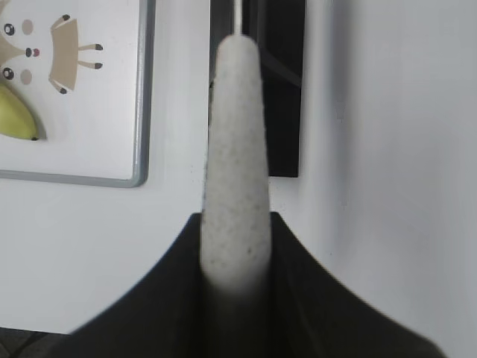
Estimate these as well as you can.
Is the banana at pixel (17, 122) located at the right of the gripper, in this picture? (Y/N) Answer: N
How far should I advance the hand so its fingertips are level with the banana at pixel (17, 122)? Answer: About 0.204 meters.
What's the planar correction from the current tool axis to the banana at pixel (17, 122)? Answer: Left by 0.181 meters; down by 0.023 meters.
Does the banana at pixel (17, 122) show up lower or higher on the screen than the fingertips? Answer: Higher.
